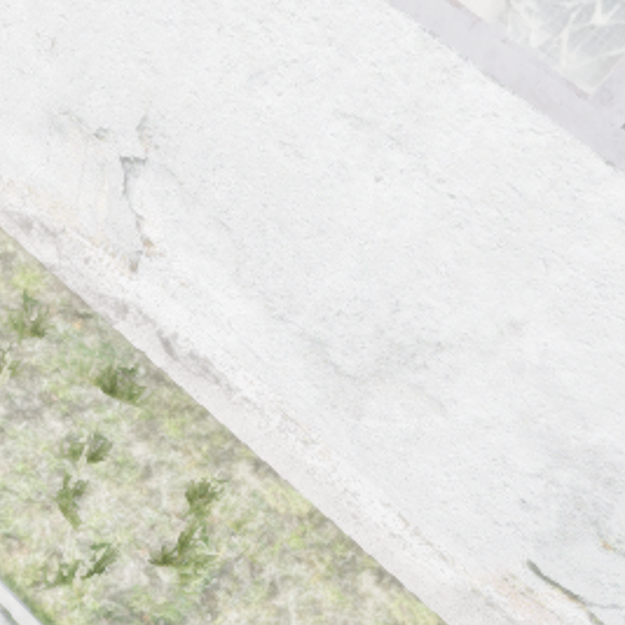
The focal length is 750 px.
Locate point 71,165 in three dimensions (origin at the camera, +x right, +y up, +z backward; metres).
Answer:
(-1.42, 0.86, -4.25)

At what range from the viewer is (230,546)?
14.2ft

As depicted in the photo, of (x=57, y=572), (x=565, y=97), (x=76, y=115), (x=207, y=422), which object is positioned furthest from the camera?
(x=207, y=422)

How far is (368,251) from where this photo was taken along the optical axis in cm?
358

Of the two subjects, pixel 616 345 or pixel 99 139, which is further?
pixel 99 139

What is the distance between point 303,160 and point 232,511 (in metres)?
2.05

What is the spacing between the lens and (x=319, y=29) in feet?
10.3

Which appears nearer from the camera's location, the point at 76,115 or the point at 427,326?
the point at 427,326

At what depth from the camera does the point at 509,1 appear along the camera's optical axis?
7.80 meters

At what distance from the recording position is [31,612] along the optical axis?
3.58m

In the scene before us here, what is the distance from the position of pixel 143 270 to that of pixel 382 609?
2.49m

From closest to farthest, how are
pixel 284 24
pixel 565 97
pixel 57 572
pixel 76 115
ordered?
1. pixel 565 97
2. pixel 284 24
3. pixel 57 572
4. pixel 76 115

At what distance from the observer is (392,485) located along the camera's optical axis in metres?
4.31

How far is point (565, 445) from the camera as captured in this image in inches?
142

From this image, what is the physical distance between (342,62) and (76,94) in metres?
1.59

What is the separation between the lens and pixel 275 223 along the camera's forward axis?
148 inches

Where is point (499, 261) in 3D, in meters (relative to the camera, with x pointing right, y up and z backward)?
(0.72, 0.19, -3.30)

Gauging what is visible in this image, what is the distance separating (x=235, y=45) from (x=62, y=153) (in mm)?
1432

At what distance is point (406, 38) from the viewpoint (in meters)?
3.01

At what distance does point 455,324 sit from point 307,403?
3.59 ft

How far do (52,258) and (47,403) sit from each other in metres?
1.05

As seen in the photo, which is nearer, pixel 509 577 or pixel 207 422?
pixel 509 577

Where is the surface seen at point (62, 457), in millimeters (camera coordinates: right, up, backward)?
(-1467, -852, -4131)
